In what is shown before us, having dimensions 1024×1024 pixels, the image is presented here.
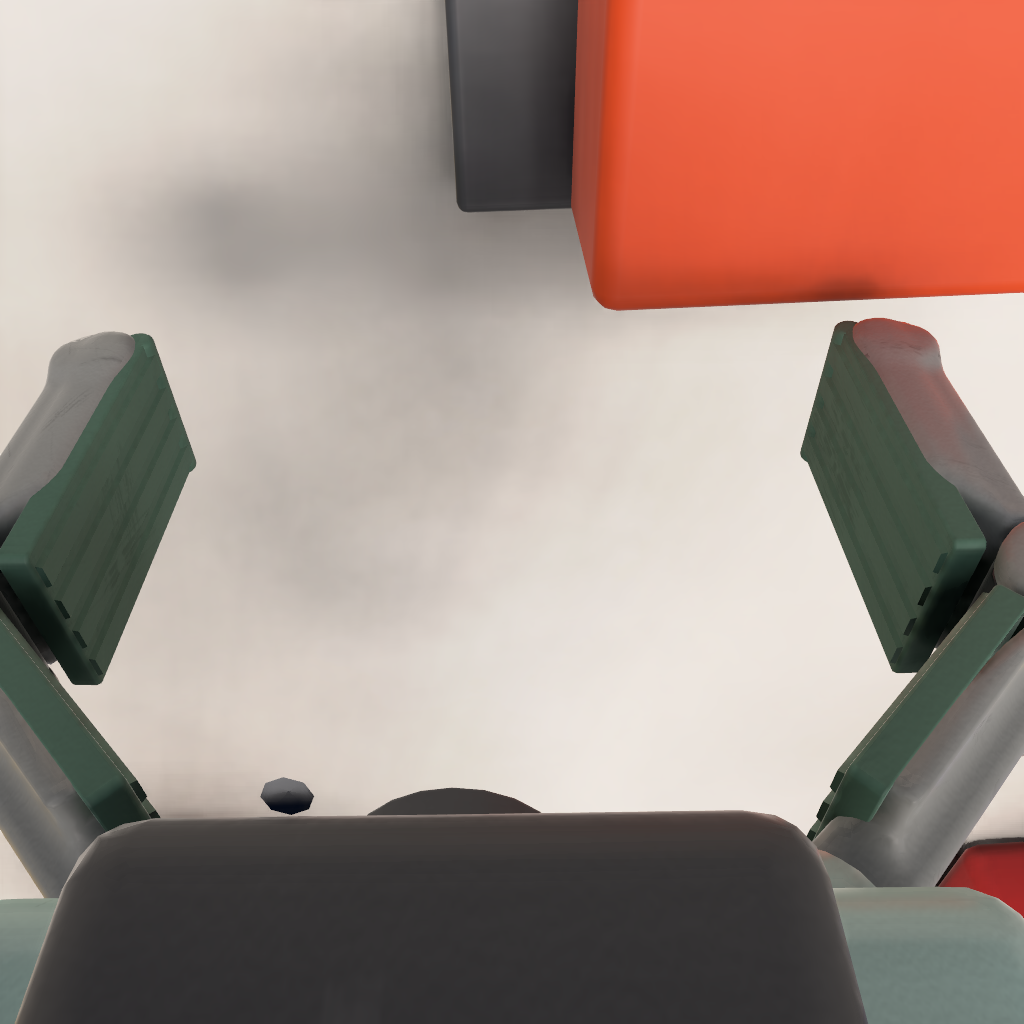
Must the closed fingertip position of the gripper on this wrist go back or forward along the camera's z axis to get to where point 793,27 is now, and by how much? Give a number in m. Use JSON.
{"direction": "back", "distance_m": 0.027}

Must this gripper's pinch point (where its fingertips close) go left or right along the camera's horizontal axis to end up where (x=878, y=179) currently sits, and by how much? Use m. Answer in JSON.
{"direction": "right", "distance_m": 0.053}

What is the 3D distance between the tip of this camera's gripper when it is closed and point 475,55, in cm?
5.6

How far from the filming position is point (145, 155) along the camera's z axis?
0.533 feet

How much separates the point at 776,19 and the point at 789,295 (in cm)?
3.9

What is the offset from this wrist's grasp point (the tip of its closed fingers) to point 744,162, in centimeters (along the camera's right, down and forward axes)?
(3.4, -2.9, -1.5)

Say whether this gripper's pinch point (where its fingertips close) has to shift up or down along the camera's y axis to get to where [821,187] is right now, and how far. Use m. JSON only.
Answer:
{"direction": "up", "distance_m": 0.027}

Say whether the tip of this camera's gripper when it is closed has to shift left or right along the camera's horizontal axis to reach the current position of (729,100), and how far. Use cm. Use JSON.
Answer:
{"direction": "right", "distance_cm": 3.0}

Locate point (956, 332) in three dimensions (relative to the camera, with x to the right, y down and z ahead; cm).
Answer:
(10.0, -4.0, 20.0)

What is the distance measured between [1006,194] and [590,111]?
6.0cm

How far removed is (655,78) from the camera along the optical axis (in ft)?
0.366

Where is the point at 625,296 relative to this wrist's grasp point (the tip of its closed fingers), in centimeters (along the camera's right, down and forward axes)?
(1.9, -1.4, -0.2)

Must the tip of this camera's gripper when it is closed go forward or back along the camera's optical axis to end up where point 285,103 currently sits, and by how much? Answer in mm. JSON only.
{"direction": "forward", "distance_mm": 22}

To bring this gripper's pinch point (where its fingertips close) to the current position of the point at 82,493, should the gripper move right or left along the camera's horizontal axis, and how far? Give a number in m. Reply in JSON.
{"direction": "left", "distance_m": 0.049}

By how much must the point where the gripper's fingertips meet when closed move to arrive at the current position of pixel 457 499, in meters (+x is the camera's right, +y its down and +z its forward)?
(-0.011, 0.015, 0.091)

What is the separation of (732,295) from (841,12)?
0.128 feet

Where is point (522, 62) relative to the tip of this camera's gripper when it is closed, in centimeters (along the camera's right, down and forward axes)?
(0.4, -5.4, 0.9)

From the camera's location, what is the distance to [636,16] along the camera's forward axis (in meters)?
0.107

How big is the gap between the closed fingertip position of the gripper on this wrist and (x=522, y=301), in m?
0.059

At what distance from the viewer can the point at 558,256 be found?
0.595ft
